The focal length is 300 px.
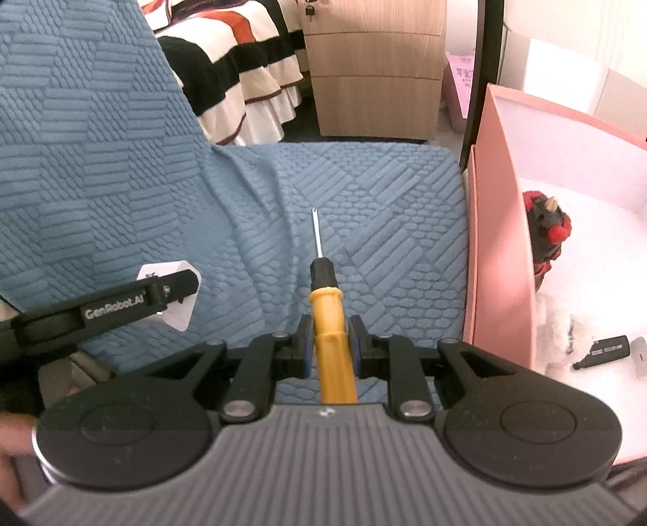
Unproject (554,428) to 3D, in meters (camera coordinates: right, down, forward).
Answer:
(0.046, 0.036, 0.040)

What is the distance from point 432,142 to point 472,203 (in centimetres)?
81.1

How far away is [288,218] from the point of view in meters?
0.320

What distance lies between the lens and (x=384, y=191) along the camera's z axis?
1.097 feet

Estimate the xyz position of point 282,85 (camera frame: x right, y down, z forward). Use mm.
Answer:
(-131, -471, 748)

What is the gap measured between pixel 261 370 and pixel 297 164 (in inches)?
13.59

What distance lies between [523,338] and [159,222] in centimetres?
40.3

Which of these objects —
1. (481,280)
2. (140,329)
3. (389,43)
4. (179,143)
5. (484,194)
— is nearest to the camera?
(481,280)

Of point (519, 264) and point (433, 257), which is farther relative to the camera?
point (433, 257)

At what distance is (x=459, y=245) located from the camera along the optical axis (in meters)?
0.280

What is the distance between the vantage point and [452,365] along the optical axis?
7.3 centimetres

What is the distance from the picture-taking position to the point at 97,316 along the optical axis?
105mm

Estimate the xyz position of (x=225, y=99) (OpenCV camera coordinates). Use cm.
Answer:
(-19.9, -29.4, 50.0)

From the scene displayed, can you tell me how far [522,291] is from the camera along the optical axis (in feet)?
0.431

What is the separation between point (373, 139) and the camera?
1023 millimetres

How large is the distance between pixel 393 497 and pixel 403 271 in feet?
0.812

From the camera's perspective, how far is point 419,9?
1.895ft

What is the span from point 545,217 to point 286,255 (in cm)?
24.1

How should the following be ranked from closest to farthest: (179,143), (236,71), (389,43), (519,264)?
1. (519,264)
2. (179,143)
3. (236,71)
4. (389,43)

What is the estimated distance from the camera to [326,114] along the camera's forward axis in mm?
945

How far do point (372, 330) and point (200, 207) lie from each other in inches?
10.66

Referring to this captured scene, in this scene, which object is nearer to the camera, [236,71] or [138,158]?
[138,158]
